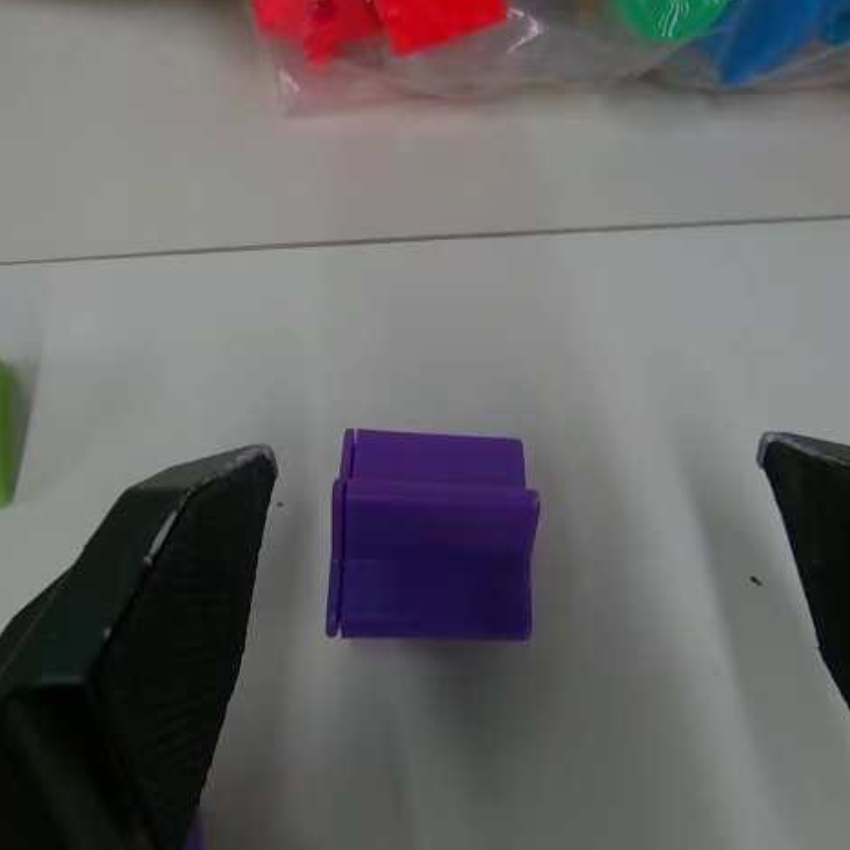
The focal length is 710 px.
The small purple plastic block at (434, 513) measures 1.3 inches across.
